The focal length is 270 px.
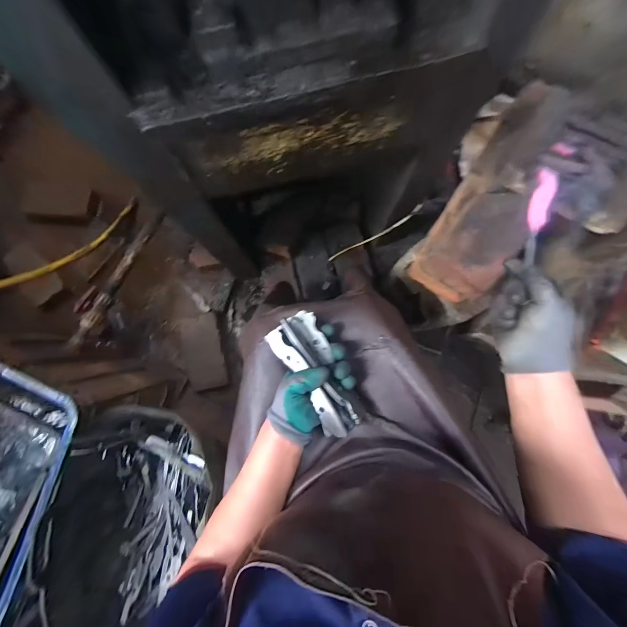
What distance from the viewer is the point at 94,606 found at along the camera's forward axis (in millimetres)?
568

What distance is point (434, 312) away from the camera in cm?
61.7

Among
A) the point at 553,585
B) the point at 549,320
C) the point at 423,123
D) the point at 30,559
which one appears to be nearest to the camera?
the point at 553,585

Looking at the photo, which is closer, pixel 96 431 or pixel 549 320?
pixel 549 320

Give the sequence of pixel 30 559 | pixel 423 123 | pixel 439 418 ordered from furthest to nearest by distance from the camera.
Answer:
pixel 423 123 > pixel 30 559 > pixel 439 418

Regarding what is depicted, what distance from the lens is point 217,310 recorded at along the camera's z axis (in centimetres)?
89.4

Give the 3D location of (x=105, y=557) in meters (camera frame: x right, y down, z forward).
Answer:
(-0.457, 0.535, 0.597)

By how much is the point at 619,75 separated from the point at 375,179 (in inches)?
32.98

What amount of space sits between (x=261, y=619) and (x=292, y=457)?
20.3 cm

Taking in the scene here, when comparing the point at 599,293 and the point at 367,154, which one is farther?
the point at 367,154

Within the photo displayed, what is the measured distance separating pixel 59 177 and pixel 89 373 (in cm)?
90.6

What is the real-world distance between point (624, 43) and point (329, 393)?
135.2 cm

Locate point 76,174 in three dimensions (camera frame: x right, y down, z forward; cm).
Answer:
(-97.5, -57.1, 112.4)

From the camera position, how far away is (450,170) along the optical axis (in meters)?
0.786

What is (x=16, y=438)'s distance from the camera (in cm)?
70.5

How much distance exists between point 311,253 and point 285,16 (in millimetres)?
647

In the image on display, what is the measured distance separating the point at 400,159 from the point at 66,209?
1.277 metres

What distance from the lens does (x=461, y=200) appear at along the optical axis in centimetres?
51.2

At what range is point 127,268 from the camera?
0.809 metres

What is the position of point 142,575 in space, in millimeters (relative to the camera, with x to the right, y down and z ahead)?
(-383, 587, 610)

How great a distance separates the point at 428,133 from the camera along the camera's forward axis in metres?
0.742

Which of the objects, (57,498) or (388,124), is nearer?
(388,124)

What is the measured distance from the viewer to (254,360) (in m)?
0.441
